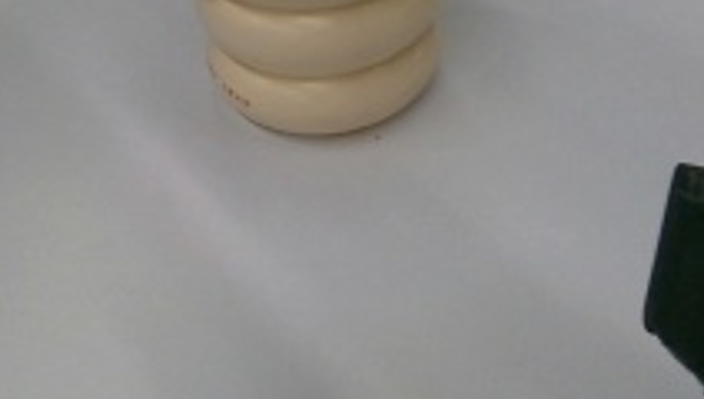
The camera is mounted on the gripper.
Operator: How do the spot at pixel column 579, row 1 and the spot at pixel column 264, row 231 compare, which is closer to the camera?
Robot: The spot at pixel column 264, row 231 is the nearer one.
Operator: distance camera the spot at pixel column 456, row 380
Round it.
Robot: The depth is 10 inches.
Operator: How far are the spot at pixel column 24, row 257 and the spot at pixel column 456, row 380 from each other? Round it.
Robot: Just about 7 inches.
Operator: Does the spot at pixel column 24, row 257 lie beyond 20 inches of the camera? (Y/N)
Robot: N
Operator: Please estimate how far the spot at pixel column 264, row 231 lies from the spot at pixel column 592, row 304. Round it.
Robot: Around 5 inches.
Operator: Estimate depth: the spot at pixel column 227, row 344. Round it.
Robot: It's roughly 10 inches from the lens.
